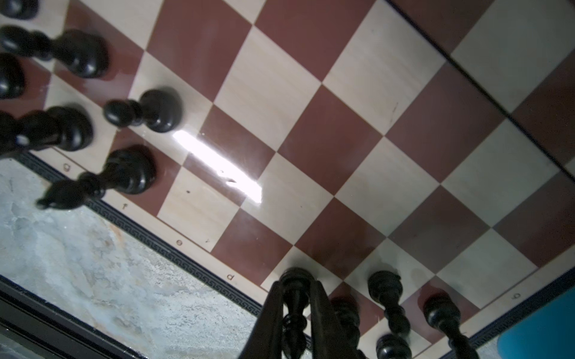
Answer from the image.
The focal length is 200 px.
Tell me the distance from the camera to pixel column 477, row 182.
It's 8.3 cm away.
Going by depth from the camera, is pixel column 177, row 314 the nearer one relative to pixel column 491, row 56? True or false?
false
From the camera's point of view, is pixel column 137, row 190 more than 4 cm away? True or false?
true
